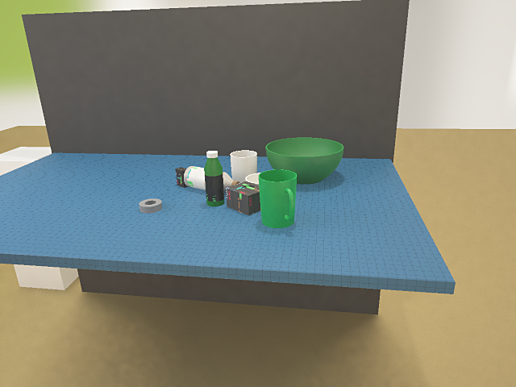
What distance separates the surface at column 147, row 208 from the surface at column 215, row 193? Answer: 18.9 cm
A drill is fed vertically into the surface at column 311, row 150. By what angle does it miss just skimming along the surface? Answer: 21°
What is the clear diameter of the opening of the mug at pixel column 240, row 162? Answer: 7.9 cm
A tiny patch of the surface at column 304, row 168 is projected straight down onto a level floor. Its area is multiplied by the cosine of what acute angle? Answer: 70°
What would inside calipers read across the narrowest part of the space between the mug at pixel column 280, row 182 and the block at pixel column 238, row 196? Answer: 3.6 cm
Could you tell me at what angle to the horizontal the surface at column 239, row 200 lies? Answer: 90°
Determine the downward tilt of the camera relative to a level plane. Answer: 21°
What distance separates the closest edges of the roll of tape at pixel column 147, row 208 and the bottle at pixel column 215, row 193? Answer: 12.5 cm
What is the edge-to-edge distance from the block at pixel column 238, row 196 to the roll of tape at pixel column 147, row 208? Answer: 18.2 cm
